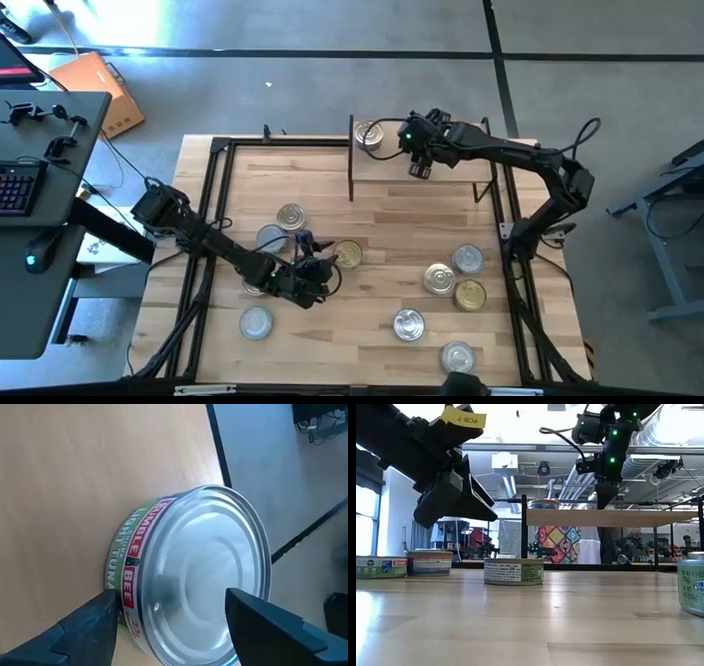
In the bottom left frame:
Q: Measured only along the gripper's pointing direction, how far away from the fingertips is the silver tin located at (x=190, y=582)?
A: 1.2 centimeters
